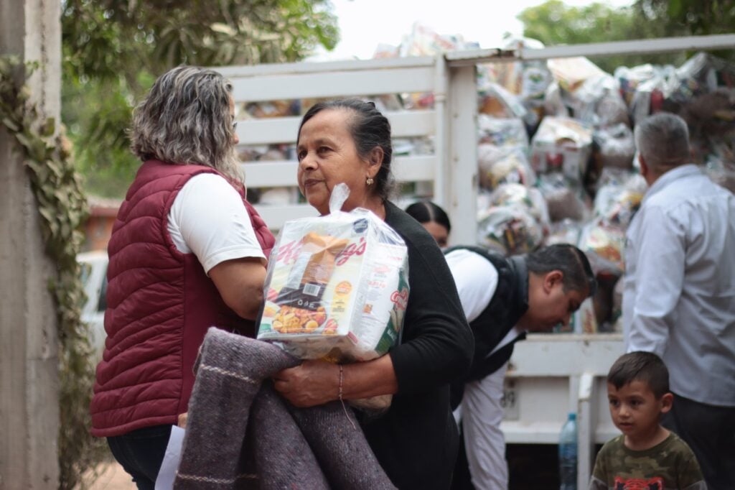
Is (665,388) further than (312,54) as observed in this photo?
No

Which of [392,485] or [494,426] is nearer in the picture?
[392,485]

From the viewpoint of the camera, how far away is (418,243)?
2344 millimetres

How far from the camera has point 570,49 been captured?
5.22m

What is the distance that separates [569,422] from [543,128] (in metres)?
2.40

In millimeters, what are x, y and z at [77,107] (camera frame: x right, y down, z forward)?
(-8005, -3799, 28156)

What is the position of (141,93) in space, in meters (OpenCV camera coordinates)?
(-1.94, -1.30, 8.75)

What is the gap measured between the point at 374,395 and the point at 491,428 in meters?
1.70

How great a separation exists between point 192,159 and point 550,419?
2.95m

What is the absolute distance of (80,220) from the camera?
17.5 ft

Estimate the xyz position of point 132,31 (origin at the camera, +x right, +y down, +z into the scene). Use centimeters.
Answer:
(-191, -173, 830)

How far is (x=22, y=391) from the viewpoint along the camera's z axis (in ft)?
16.6

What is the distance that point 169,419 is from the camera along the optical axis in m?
2.45

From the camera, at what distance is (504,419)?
5070 mm

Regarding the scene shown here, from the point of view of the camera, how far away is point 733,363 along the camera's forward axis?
4.29 meters

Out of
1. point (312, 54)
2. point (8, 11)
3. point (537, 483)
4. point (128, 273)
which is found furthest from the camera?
point (312, 54)

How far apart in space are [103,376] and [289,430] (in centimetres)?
71

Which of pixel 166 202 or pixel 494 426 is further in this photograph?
pixel 494 426

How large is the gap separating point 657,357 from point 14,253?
3.11 m

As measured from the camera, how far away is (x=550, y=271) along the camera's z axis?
3.63m

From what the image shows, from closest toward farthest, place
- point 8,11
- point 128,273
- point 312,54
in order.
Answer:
point 128,273
point 8,11
point 312,54

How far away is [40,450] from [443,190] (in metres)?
2.42

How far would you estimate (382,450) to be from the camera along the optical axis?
229cm
